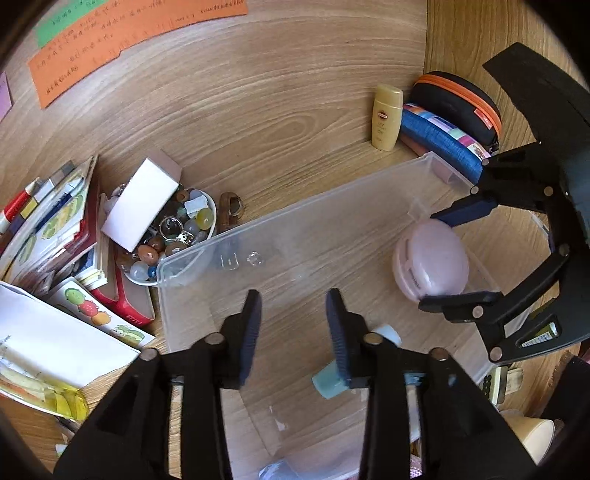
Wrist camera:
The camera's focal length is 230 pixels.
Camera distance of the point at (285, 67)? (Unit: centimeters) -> 19.3
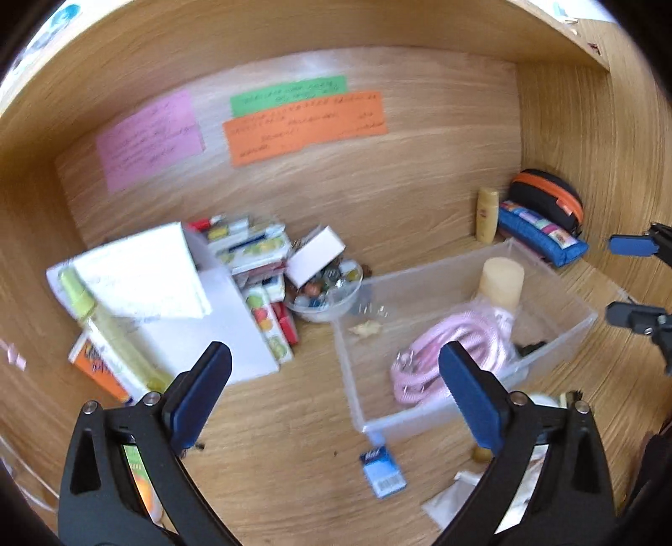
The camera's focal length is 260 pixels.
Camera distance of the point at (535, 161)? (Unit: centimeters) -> 36.2
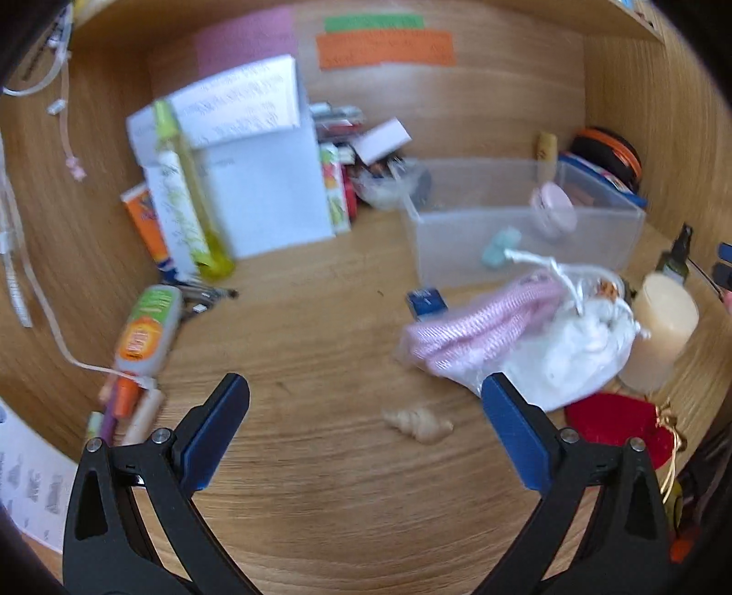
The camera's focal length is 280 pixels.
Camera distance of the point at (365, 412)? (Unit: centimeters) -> 16.0
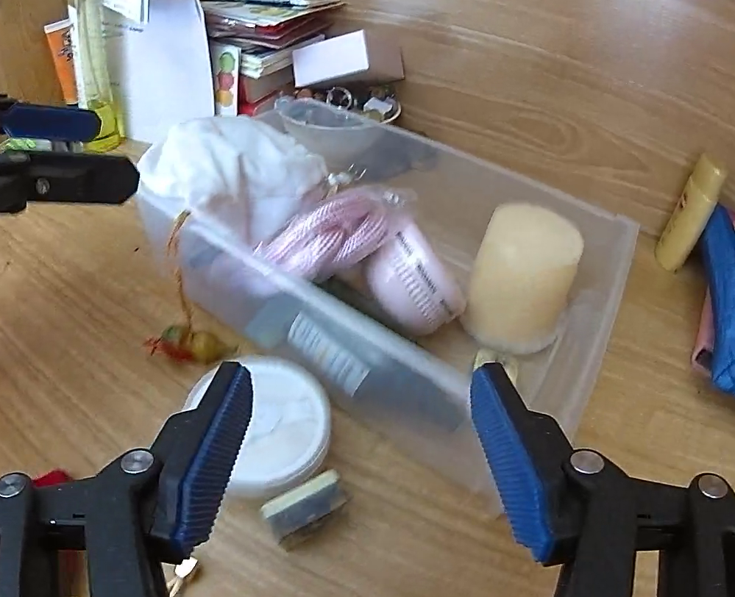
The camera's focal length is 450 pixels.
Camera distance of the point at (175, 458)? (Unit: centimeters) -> 7.6
